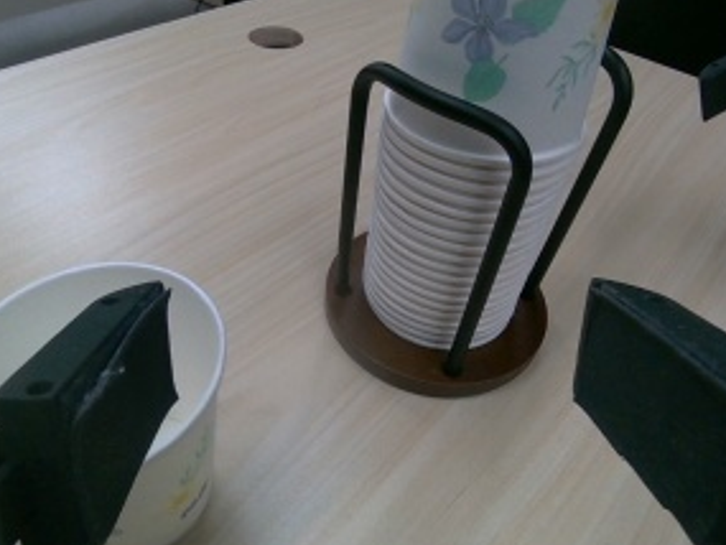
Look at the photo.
more distant: pixel <472, 59> or pixel <47, 156>: Pixel <47, 156>
closer: pixel <411, 90> or pixel <536, 472>: Pixel <411, 90>
farthest of pixel <500, 136> and pixel <220, 500>: Pixel <220, 500>
viewer distance to pixel <258, 47>: 18.6 in
